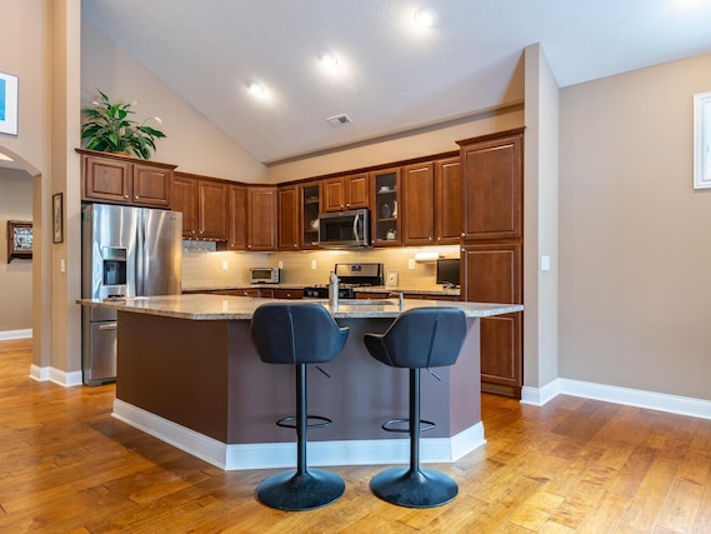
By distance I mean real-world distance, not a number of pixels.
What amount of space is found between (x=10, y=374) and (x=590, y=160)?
19.9ft

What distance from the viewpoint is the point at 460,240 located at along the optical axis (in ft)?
14.7

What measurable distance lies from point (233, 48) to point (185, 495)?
4.45m

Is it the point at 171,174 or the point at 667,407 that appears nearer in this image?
the point at 667,407

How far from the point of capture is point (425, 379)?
8.81ft

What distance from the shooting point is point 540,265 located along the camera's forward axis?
12.5ft

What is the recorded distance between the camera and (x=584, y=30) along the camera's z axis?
3.54 m

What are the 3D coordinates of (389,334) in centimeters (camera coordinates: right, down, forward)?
(16, 32, 217)

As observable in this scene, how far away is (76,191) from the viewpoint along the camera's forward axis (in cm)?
443

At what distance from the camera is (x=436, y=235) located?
4.80 metres

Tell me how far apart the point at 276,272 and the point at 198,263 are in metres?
1.07

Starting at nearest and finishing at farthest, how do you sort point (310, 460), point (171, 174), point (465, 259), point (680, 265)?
point (310, 460) < point (680, 265) < point (465, 259) < point (171, 174)

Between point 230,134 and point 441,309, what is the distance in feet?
17.6

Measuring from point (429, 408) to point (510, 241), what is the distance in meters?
1.90

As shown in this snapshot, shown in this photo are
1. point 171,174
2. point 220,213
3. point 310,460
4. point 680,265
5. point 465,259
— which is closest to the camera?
point 310,460

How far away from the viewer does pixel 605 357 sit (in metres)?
3.95

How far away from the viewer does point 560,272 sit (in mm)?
4191

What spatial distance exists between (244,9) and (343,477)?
13.8 ft

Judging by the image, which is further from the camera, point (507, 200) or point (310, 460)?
point (507, 200)

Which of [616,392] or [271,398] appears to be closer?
[271,398]

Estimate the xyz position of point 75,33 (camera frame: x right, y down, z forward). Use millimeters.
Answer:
(-2686, -2243, 4441)

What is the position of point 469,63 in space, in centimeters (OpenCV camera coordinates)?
(103, -184, 416)

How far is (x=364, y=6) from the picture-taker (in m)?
3.94
